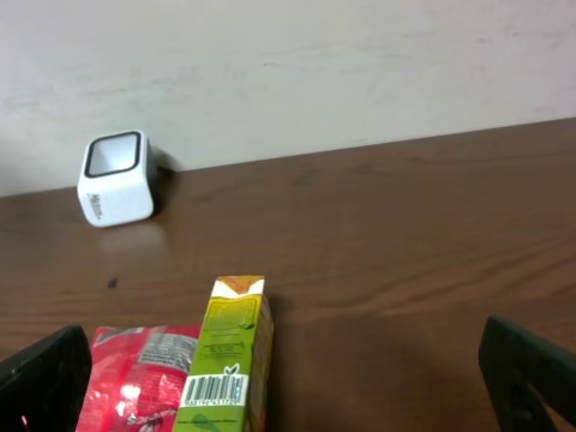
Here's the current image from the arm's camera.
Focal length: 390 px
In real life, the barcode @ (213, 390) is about 3 cm long.
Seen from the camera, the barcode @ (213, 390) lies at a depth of 22 cm.
